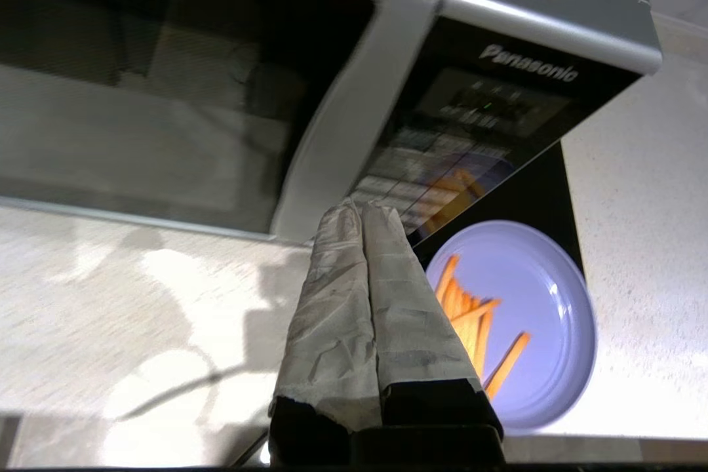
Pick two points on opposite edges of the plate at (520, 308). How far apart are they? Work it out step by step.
Actual size ~ 20.5 cm
Endpoints: (477, 223), (570, 407)
Size in the image = sqrt((570 - 477)**2 + (407 - 223)**2) = 206 px
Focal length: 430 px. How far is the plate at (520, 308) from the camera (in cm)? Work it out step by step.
Distance from the camera = focal length * actual size / size in the image = 430 * 20.5 / 206 = 42.8 cm
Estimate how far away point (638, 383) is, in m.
0.483
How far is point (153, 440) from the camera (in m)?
0.332
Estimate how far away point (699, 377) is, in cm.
50.9
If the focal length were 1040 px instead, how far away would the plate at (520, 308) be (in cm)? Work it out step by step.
Distance from the camera = focal length * actual size / size in the image = 1040 * 20.5 / 206 = 103.5 cm
